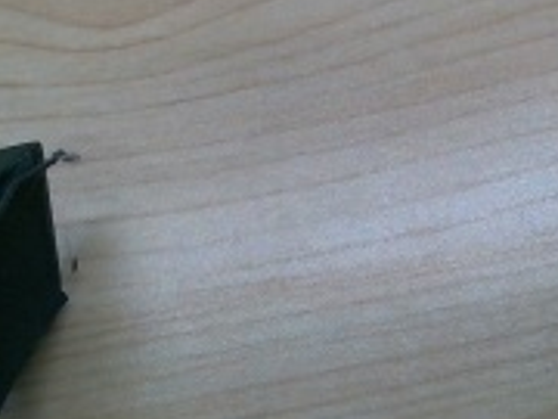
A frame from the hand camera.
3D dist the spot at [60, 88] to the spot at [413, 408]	7.5 cm.
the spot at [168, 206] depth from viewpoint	10.5 cm.
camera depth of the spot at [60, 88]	11.3 cm.
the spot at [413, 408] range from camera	9.4 cm.
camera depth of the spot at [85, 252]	10.3 cm.
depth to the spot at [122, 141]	10.9 cm.
